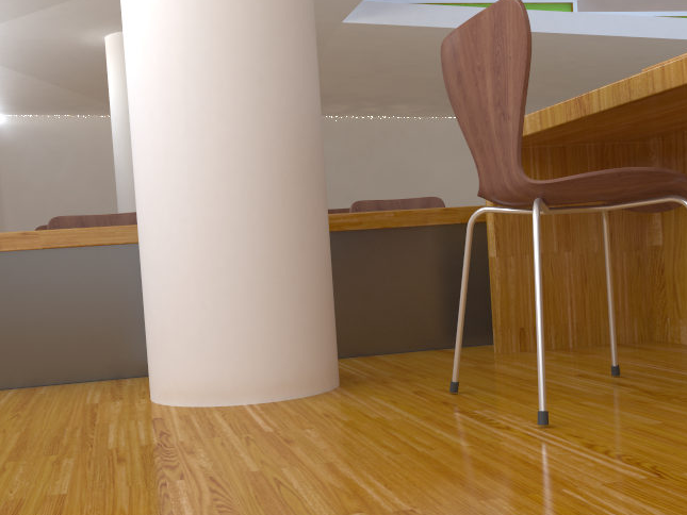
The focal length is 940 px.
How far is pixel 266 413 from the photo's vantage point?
181 centimetres

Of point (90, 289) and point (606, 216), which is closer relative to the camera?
point (606, 216)

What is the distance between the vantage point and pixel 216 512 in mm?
1119

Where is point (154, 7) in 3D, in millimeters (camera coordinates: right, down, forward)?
(-387, -512, 1959)

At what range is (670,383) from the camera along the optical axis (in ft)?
6.08

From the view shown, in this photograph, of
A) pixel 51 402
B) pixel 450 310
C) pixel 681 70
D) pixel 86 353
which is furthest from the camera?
pixel 450 310

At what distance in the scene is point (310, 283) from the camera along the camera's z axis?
2.01 metres

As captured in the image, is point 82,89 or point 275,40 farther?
point 82,89

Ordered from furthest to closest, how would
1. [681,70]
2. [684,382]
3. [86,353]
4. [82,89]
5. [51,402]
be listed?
1. [82,89]
2. [86,353]
3. [51,402]
4. [684,382]
5. [681,70]

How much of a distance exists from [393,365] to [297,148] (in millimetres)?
701

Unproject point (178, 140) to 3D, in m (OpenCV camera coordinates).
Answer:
(-0.34, -0.24, 1.95)

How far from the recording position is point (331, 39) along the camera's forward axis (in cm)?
986

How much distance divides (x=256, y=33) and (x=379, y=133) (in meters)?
12.2

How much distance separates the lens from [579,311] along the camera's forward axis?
2.58 metres

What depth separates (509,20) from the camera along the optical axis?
1.54 metres

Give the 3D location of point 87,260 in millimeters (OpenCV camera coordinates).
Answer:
(-681, 7, 2516)

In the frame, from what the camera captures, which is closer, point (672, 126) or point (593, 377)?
point (593, 377)

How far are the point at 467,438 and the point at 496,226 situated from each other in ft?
3.78

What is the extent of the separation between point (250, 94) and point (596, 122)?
0.78 meters

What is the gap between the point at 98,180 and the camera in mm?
13083

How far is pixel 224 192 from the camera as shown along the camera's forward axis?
193 cm

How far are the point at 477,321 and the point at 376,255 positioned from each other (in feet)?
1.20

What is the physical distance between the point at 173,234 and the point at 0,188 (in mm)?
11481
